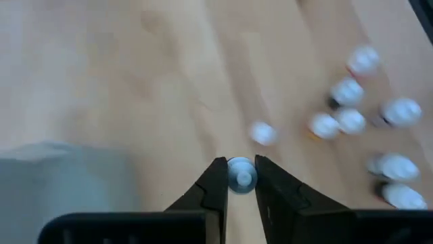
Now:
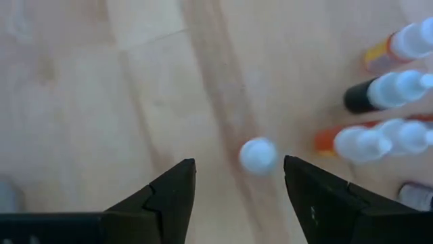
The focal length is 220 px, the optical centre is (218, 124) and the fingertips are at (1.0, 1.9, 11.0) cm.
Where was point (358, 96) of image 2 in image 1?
[330, 97]
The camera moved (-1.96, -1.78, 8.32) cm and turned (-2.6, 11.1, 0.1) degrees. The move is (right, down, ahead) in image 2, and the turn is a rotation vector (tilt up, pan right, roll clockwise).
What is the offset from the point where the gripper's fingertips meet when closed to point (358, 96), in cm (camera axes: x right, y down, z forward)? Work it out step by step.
Same point in image 1: (330, 97)
Lens distortion: small
With the camera's turn undone = (330, 97) rotated by (2.6, -11.1, -0.1) degrees = (281, 89)
Parallax in x = 281 - 358 = -77 px
Pixels from centre = 281 - 218 = 63 px
Depth = (focal length * move right - pixels from centre * move ahead) / parallax = (220 * (-1.96) - 63 * 8.32) / (-77) = (-431.2 - 524.16) / (-77) = -955.36 / (-77) = 12.4 cm
Right of the camera = (x - centre x) * depth / focal length = (358 - 218) * 12.4 / 220 = 7.9 cm
Down from the camera = (y - centre y) * depth / focal length = (96 - 124) * 12.4 / 220 = -1.6 cm
From the fingertips = (right, down, depth) - fingertips = (7.9, -1.6, 12.4) - (1.0, 1.9, 11.0) = (6.9, -3.5, 1.4) cm
Would closing now pinch that exact spot? no
